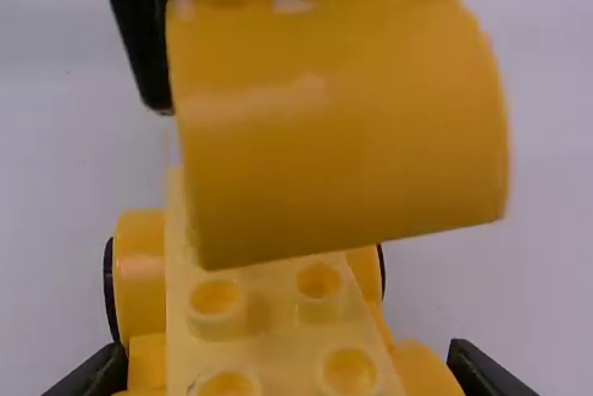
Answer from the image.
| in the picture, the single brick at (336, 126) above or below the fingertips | above |
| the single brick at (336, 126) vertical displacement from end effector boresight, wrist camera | 5.8 cm up |
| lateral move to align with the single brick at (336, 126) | 0.4 cm right |
